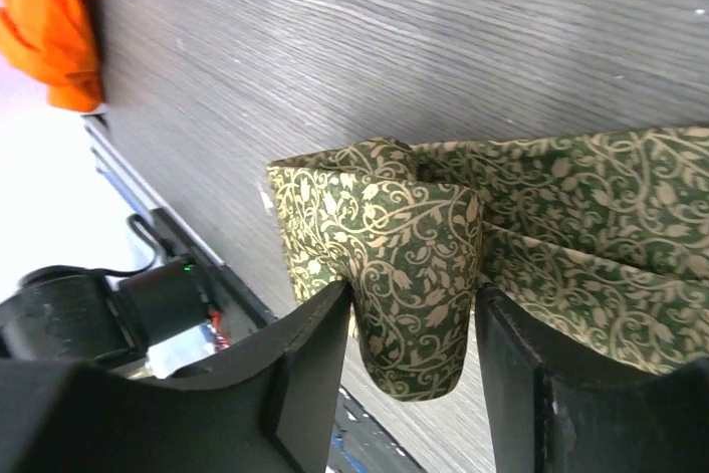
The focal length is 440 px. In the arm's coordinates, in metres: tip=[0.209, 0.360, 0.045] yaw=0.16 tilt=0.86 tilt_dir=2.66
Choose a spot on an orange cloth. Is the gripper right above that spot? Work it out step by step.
Orange cloth: pixel (46, 40)
Spot straight below the gripper: (409, 289)
Gap right in the picture ≈ -0.390 m
Gap up in the picture ≈ 0.084 m
Picture right, in the arm's axes = (cos(yaw), sin(yaw)) = (cos(0.16), sin(0.16)) = (0.987, 0.159)
Picture up, in the arm's axes = (-sin(yaw), cos(yaw)) = (-0.159, 0.987)
Move = gap right · picture right + gap up · picture up = -0.390 · (0.987, 0.159) + 0.084 · (-0.159, 0.987) = (-0.398, 0.021) m
Target = tip + move = (0.209, 0.360) + (-0.398, 0.021) = (-0.189, 0.381) m
Distance to move = √((-0.398)² + 0.021²) = 0.399 m
Lined up (within 0.02 m)? 0.399 ≥ 0.02, so no
